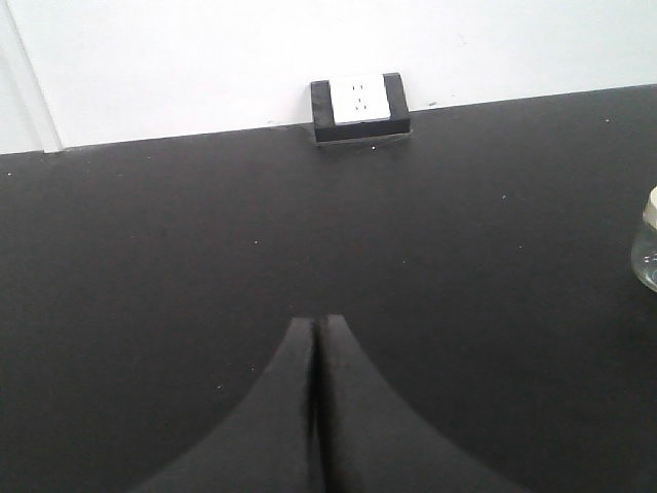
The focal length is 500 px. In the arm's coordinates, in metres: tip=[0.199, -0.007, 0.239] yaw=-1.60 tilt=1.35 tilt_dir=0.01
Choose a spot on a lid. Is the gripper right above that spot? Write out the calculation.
Lid: pixel (651, 207)
Where the gripper would land: below the picture
Gap right in the picture ≈ 0.258 m
Gap up in the picture ≈ 0.263 m
Picture right, in the arm's axes = (cos(yaw), sin(yaw)) = (cos(-1.60), sin(-1.60)) = (-0.029, -1.000)
Picture up, in the arm's axes = (-sin(yaw), cos(yaw)) = (1.000, -0.029)
Move = gap right × picture right + gap up × picture up = 0.258 × (-0.029, -1.000) + 0.263 × (1.000, -0.029) = (0.256, -0.266) m
Goal = tip + move = (0.199, -0.007) + (0.256, -0.266) = (0.455, -0.273) m
Length of the move = √(0.256² + (-0.266)²) = 0.369 m
Lined up (within 0.02 m)? 0.369 ≥ 0.02, so no
